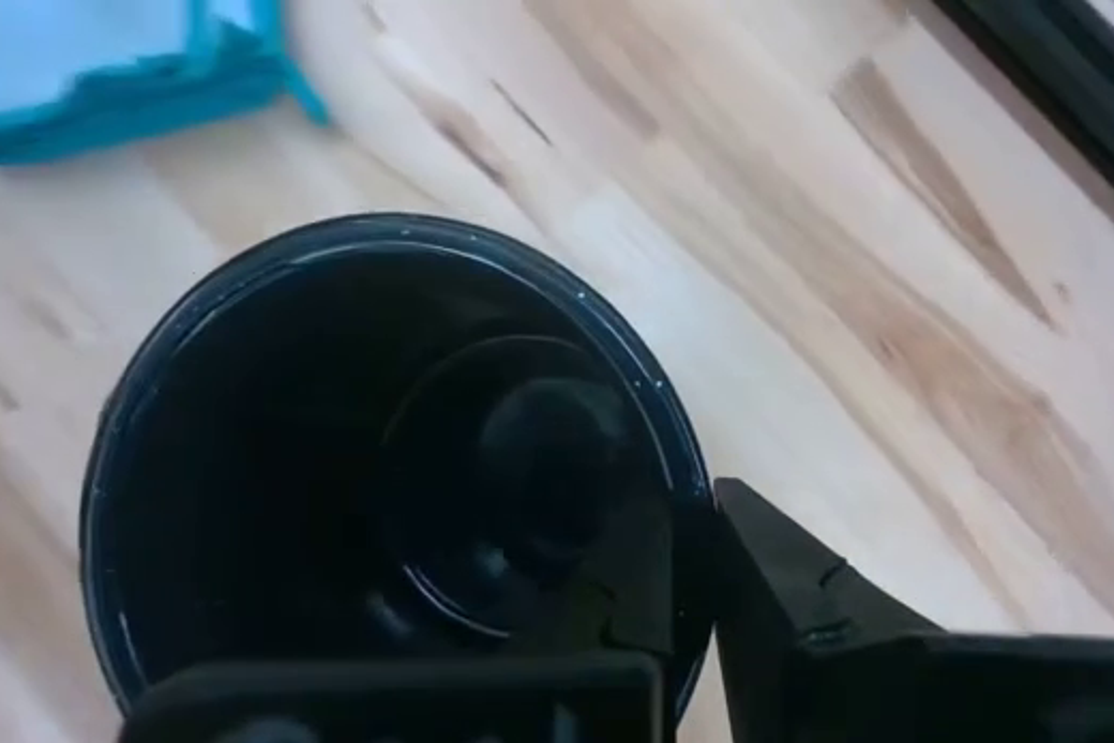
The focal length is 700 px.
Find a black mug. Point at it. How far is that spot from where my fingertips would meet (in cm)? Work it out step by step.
Where the fingertips would meet: pixel (675, 509), depth ≈ 10.9 cm
Black mug: pixel (395, 418), depth ≈ 15.6 cm
Ahead = object depth - fingertip depth = 15.6 - 10.9 = 4.7 cm
Right of the fingertips ≈ -5.8 cm
Down from the fingertips ≈ -1.2 cm
Straight-line distance = √(ahead² + right² + down²) = √(4.7² + (-5.8)² + (-1.2)²) = 7.6 cm
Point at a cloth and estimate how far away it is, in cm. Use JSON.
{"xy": [88, 73], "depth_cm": 20.5}
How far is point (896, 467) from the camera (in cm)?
21.6
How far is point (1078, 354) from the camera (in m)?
0.219
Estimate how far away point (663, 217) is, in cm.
22.2
